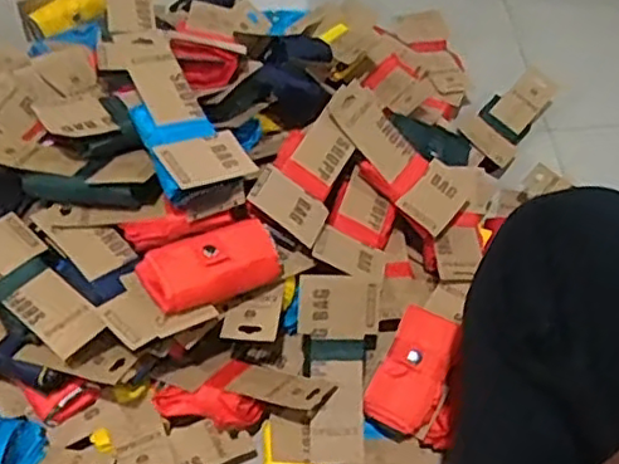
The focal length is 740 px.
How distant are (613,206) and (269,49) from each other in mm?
432

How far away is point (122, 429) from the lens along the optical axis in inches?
25.65

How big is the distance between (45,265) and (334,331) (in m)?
0.245

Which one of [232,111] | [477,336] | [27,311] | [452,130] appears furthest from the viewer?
[452,130]

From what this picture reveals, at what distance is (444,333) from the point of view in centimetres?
62.4

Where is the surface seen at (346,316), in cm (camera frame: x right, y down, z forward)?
(3.2, 7.2, 63.2)

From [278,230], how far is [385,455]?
0.213 metres

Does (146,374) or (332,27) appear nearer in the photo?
(146,374)

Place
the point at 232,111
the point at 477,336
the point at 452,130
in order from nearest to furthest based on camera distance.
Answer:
the point at 477,336 → the point at 232,111 → the point at 452,130

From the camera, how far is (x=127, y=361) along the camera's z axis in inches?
24.55

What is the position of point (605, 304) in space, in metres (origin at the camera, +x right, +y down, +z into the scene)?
(0.178, 0.044, 0.431)

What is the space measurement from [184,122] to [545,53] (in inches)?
23.07

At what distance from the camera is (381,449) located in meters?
0.627

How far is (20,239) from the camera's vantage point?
650 mm

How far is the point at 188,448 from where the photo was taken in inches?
24.82

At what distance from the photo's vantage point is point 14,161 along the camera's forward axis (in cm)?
64.2

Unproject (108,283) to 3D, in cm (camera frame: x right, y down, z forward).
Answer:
(-15.7, 4.1, 60.4)

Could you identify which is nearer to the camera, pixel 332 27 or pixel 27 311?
pixel 27 311

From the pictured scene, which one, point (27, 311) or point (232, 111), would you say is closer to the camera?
point (27, 311)

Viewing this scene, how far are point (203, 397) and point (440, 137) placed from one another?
14.63 inches

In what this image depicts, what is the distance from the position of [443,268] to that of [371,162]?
0.121m

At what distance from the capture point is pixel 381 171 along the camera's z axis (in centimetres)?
70.8

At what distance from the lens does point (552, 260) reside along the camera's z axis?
1.438ft
